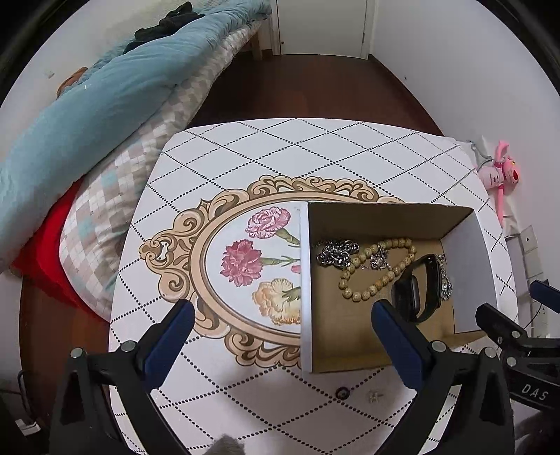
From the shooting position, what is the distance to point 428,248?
20.3 centimetres

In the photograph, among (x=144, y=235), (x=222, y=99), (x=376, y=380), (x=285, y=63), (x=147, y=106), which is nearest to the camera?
(x=376, y=380)

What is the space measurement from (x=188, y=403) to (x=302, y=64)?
6.597ft

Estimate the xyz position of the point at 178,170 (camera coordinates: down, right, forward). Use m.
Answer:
(-0.098, -0.149, 0.276)

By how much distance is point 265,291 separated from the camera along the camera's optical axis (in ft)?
0.655

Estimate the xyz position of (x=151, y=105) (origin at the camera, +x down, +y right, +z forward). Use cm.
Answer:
(-26.4, -25.9, 30.9)

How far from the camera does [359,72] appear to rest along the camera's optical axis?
1279 mm

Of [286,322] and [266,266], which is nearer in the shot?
[286,322]

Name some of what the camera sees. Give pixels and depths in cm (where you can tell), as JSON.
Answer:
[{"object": "black watch band", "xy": [416, 290]}, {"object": "wooden bead bracelet", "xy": [376, 267]}, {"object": "small dark ring", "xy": [342, 392]}, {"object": "silver chain", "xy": [335, 252]}, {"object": "small earring", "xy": [373, 396], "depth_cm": 14.8}, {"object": "open cardboard box", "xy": [306, 280], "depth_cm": 13.2}]

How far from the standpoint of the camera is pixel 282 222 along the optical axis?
0.230m

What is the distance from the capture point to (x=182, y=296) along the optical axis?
0.657 feet

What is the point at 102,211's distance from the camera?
24.3cm

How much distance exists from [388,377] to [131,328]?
0.906ft

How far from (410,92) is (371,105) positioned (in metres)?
0.376

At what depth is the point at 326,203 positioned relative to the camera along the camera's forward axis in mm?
154

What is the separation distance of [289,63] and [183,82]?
1455 millimetres

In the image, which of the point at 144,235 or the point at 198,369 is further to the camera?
the point at 144,235

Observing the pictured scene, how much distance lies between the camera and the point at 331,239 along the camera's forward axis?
0.206 m
